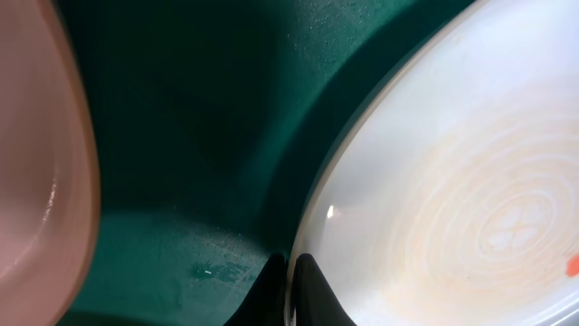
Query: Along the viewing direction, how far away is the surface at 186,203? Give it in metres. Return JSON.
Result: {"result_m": 0.088}
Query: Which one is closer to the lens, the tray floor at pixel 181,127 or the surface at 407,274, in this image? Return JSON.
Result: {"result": "tray floor at pixel 181,127"}
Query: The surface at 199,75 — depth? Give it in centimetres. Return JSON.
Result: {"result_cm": 7.4}
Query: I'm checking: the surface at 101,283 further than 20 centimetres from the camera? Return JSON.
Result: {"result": false}
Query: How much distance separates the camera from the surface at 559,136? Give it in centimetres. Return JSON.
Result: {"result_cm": 9.9}
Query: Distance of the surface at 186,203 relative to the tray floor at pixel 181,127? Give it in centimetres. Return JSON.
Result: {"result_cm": 2.4}
